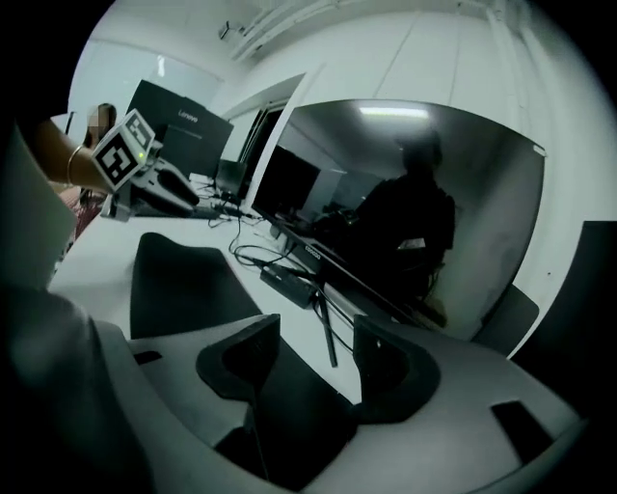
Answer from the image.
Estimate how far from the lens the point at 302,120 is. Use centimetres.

Roughly 34.0 centimetres.

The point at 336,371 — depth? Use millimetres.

Approximately 182 millimetres.

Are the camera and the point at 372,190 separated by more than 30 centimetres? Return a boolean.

False

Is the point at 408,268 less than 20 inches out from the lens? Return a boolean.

True

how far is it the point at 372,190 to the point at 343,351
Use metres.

I get 0.284 metres.

